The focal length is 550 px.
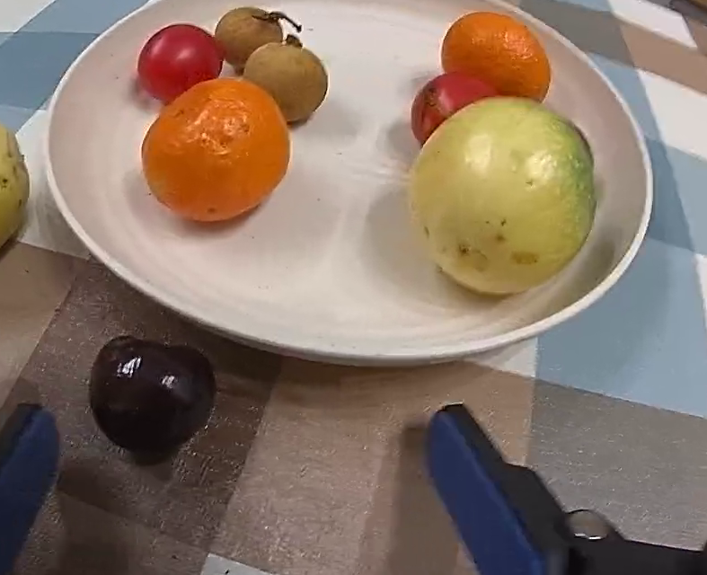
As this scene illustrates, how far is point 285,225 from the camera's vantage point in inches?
6.29

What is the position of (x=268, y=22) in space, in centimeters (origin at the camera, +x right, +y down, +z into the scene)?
(-2.9, -10.1, 19.2)

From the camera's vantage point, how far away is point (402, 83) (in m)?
0.208

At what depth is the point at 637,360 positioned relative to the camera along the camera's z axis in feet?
0.484

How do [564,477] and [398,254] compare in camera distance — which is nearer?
[564,477]

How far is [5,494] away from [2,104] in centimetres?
19.3

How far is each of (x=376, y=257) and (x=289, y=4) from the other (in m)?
0.141

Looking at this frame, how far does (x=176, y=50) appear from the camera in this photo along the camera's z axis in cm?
17.1

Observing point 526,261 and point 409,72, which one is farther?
point 409,72

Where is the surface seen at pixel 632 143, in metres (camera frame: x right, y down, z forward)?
(0.096, -0.046, 0.165)

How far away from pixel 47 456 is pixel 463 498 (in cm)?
8.1

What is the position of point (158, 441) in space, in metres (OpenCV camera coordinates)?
(-0.040, 0.033, 0.107)

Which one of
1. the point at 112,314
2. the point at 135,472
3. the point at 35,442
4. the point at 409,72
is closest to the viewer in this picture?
the point at 35,442

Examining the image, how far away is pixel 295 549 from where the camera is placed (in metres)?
0.111

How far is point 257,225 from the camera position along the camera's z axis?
0.159 meters

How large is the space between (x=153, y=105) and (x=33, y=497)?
151mm

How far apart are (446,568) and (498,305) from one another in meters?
0.068

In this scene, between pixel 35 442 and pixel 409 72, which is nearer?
pixel 35 442

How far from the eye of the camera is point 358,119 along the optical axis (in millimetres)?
192

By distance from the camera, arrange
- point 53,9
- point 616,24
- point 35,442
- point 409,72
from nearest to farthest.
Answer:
point 35,442 → point 409,72 → point 53,9 → point 616,24

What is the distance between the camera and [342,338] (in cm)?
13.7

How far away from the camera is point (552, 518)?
0.078 metres

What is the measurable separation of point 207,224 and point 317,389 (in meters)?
0.060
